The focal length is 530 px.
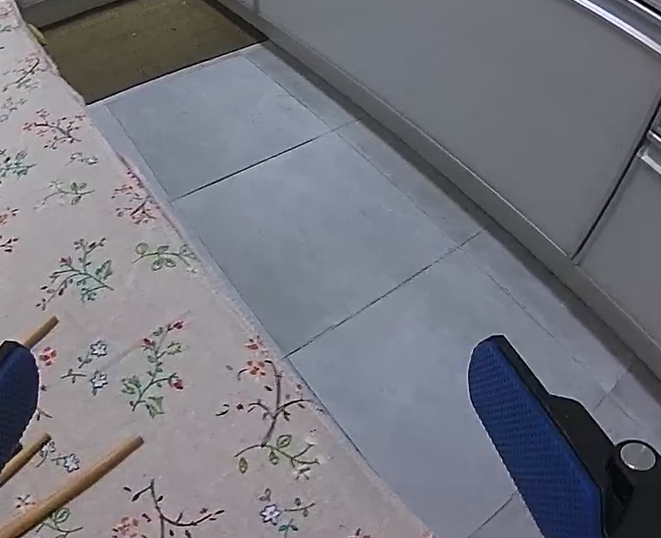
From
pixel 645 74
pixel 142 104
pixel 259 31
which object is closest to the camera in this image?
pixel 645 74

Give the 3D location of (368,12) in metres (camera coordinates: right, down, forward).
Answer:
(0.063, -0.363, 0.697)

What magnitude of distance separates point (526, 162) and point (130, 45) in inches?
32.87

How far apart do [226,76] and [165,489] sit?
863mm

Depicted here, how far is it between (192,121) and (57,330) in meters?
0.662

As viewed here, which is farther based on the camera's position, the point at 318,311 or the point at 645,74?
the point at 318,311

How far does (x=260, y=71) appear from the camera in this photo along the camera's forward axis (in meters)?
0.954

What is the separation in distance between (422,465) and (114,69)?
2.938ft

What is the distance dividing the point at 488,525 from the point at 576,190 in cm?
38.6

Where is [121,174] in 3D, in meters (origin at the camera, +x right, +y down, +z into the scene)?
(-0.142, -0.063, 0.338)

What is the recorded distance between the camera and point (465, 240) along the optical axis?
0.749m

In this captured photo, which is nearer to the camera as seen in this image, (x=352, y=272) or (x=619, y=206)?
(x=619, y=206)

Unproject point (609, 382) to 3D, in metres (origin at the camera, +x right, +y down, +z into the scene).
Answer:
(0.376, 0.160, 0.628)

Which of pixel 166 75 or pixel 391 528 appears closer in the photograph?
pixel 391 528

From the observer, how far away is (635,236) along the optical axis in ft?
1.706

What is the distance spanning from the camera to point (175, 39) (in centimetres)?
100.9

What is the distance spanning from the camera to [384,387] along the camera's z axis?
613mm

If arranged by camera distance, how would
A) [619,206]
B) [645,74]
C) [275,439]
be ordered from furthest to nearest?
1. [619,206]
2. [645,74]
3. [275,439]

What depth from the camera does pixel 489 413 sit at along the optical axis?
4.39 inches

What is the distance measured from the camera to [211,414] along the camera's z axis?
0.246 m

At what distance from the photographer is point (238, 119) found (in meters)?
0.866

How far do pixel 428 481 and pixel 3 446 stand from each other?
53.8cm

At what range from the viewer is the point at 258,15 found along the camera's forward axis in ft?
3.086
